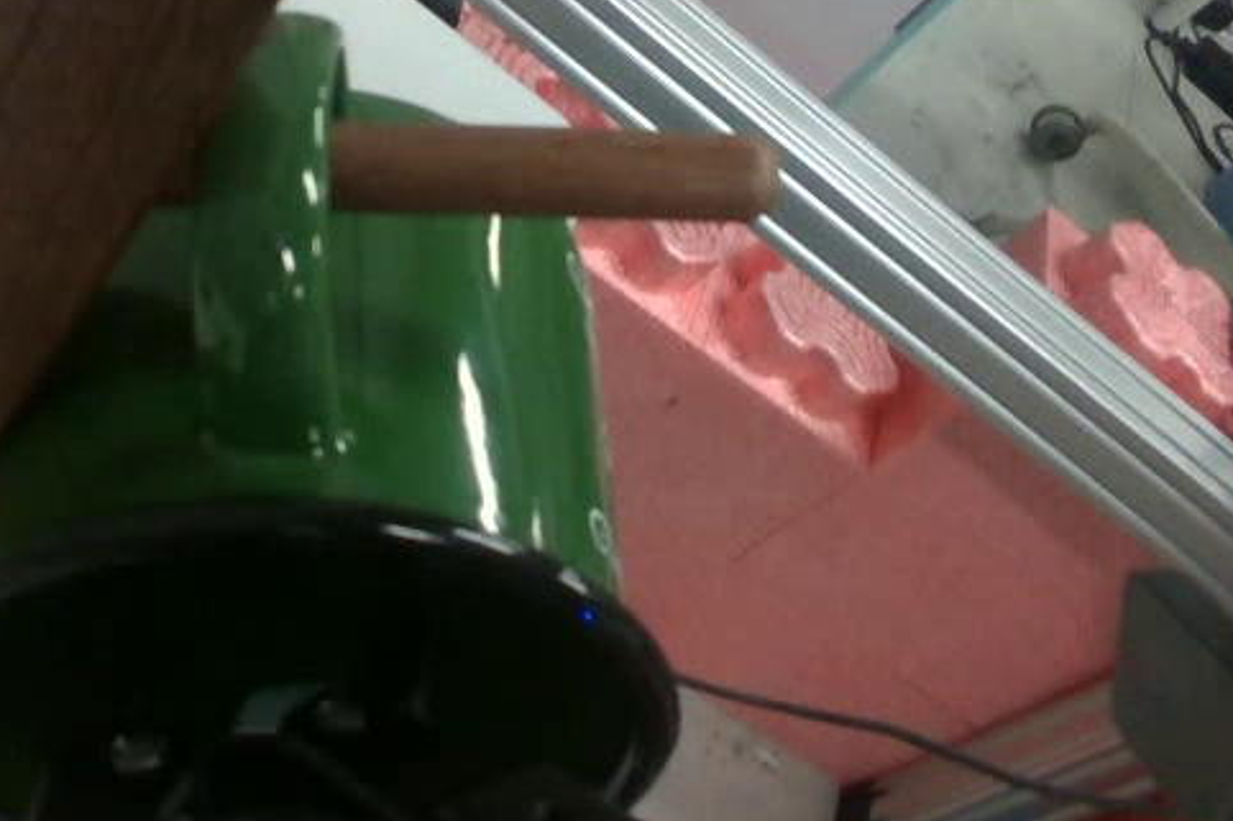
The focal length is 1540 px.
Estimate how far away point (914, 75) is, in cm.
177.2
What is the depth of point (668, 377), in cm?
100.6
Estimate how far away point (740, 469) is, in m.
1.046
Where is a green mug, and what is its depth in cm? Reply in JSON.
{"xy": [303, 471], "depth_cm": 15.9}
